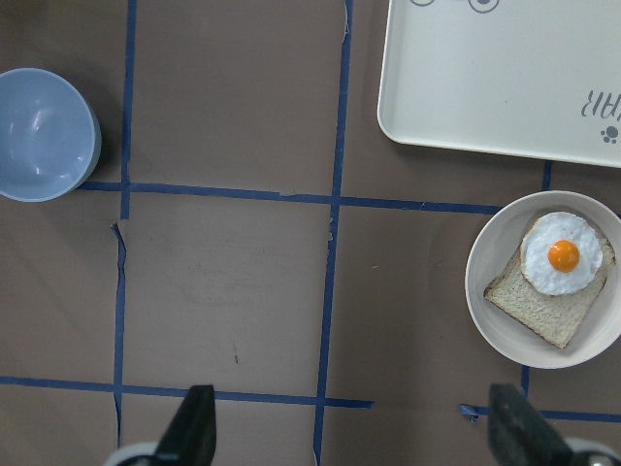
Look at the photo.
**Report the 3D vector pointing from the gripper's fingertips to the bread. Axes: x right, y down, z forward. Units: cm.**
(26.0, 3.6, 34.6)

**Measured from the camera, what are the coordinates of the fried egg along x right, y down, z forward? Please use cm.**
(26.9, 2.2, 48.8)

